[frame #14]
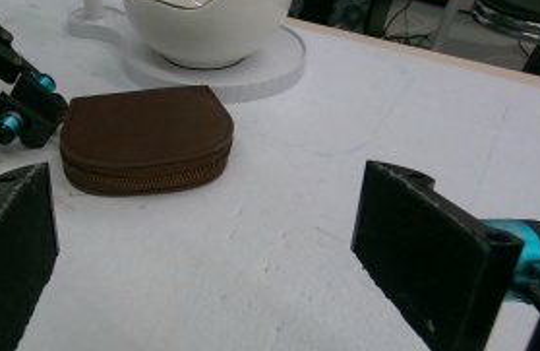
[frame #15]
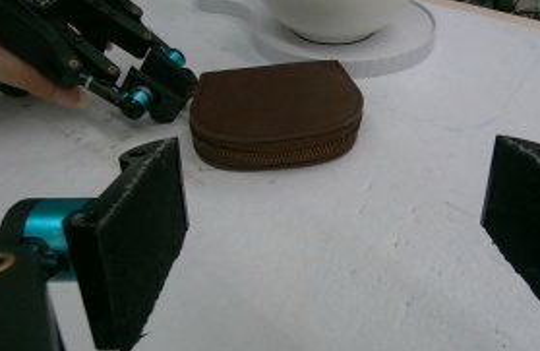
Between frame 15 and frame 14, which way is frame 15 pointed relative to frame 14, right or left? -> left
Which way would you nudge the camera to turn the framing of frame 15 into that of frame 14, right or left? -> right
